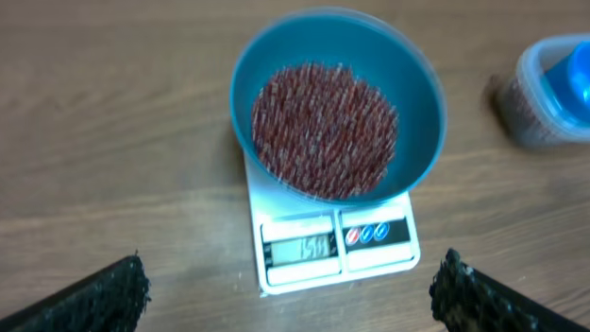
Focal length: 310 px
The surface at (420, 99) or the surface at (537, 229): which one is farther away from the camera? surface at (537, 229)
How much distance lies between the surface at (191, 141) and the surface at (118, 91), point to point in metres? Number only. 0.096
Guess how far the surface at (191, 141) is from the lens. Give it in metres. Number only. 0.314
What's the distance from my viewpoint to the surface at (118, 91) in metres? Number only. 0.321
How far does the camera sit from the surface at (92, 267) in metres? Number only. 0.263
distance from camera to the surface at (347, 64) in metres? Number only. 0.299
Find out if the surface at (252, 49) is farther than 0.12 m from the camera Yes
